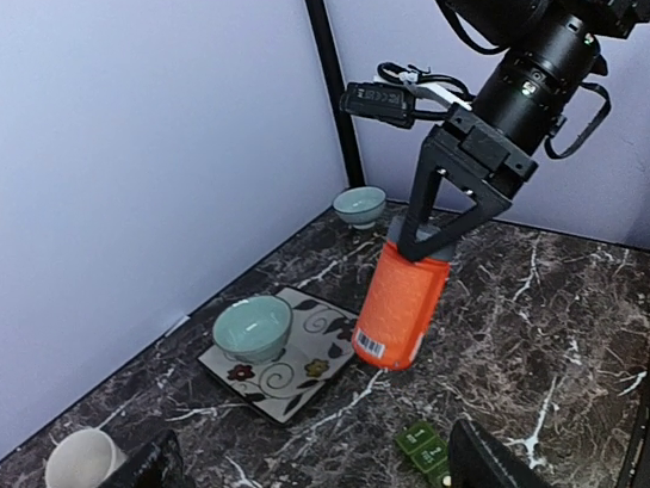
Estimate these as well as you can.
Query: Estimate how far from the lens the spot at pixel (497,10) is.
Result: Along the camera's viewing axis, the spot at pixel (497,10) is 198 mm out.
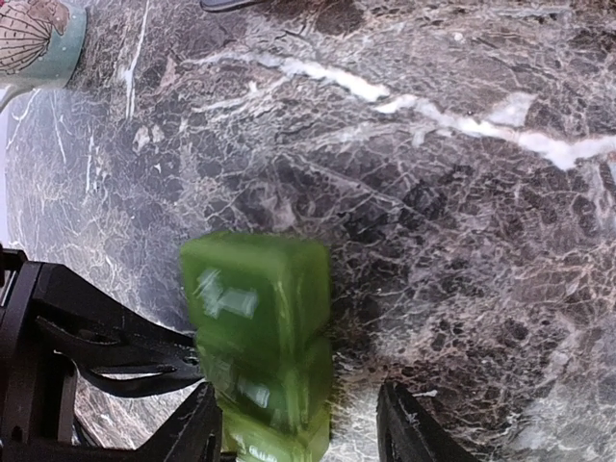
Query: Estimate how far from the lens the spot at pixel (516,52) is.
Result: Along the camera's viewing axis, the spot at pixel (516,52) is 64 mm out.
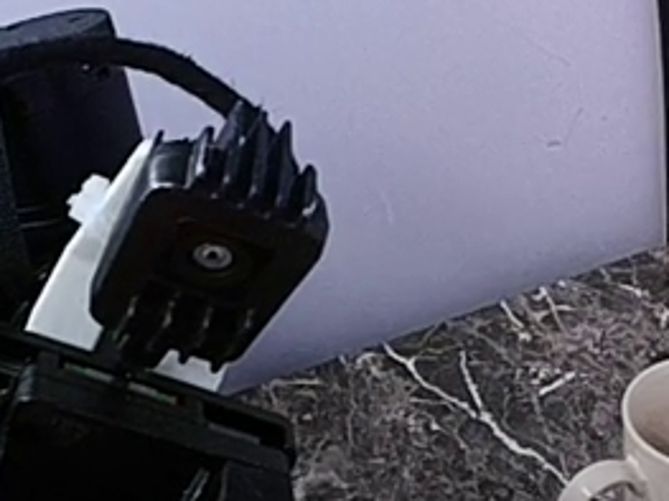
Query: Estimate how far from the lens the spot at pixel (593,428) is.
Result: Along the camera's viewing axis, the spot at pixel (593,428) is 627 mm out.
